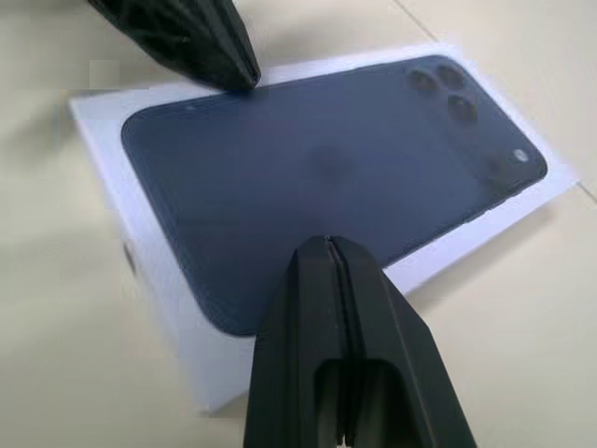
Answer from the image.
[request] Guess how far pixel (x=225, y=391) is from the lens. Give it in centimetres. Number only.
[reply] 7.8
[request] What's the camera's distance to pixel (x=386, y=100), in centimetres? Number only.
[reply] 14.5
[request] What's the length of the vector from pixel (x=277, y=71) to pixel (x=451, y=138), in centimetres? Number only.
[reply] 7.3
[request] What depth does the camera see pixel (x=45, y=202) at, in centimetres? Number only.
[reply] 11.7
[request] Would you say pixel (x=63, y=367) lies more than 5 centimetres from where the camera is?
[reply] Yes
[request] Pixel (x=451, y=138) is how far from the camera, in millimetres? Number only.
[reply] 145
